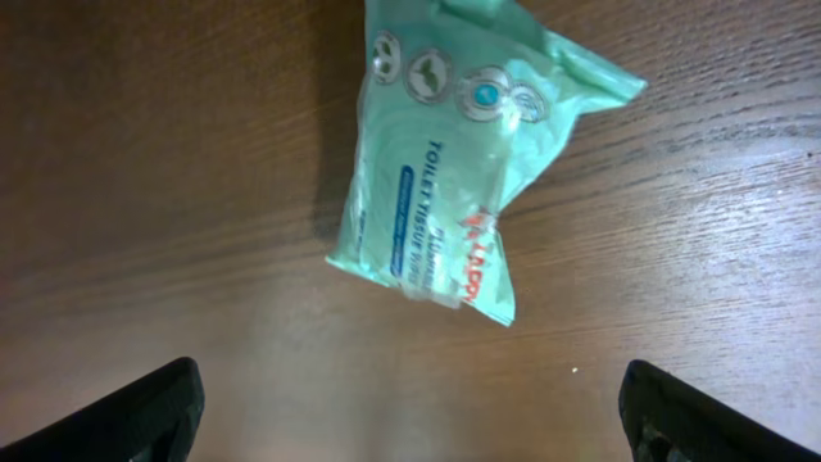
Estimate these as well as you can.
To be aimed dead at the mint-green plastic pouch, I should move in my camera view up.
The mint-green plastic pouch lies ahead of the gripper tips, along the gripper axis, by 38 millimetres.
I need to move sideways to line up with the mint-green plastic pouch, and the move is 18 millimetres to the right.
